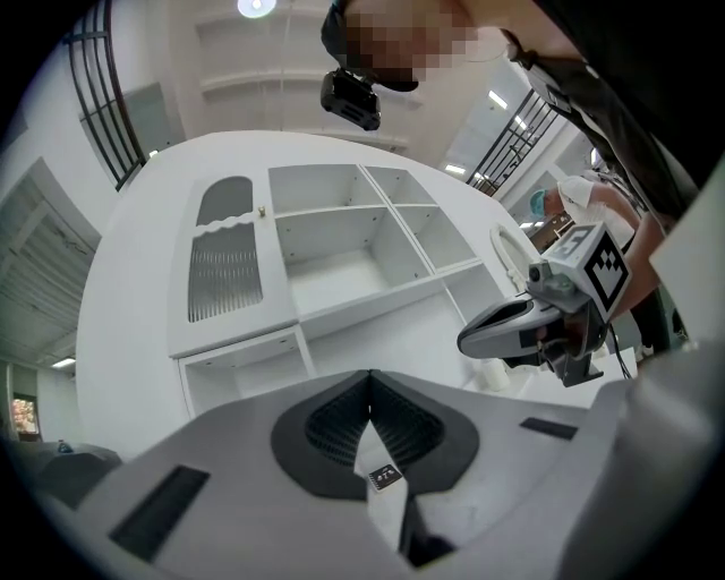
**Question:** Distance of the small knob at (x=262, y=211) from the lens?
a. 52.0 in b. 23.9 in c. 35.2 in d. 16.2 in
**Answer:** d. 16.2 in

**Question:** Which of the spot at pixel (x=400, y=280) or the spot at pixel (x=324, y=331) is the shorter distance from the camera?
a. the spot at pixel (x=400, y=280) b. the spot at pixel (x=324, y=331)
**Answer:** b. the spot at pixel (x=324, y=331)

**Question:** Looking at this photo, what's the depth of the spot at pixel (x=449, y=375)?
a. 51.9 in b. 108.4 in c. 24.9 in
**Answer:** c. 24.9 in

**Question:** Judge whether the spot at pixel (x=404, y=406) lies more than 2 in away from the camera.
a. Yes b. No
**Answer:** a. Yes

**Question:** Would you say the spot at pixel (x=438, y=161) is behind the spot at pixel (x=409, y=168), depth-wise, from the camera's view?
a. Yes b. No
**Answer:** a. Yes

**Question:** Looking at this photo, what's the depth of the spot at pixel (x=289, y=355)?
a. 65.5 in b. 20.6 in c. 36.7 in d. 11.6 in
**Answer:** b. 20.6 in

**Question:** How far do you reckon the spot at pixel (x=324, y=331) is from the spot at pixel (x=289, y=355)?
a. 6.1 in b. 9.5 in c. 14.8 in d. 23.2 in
**Answer:** a. 6.1 in

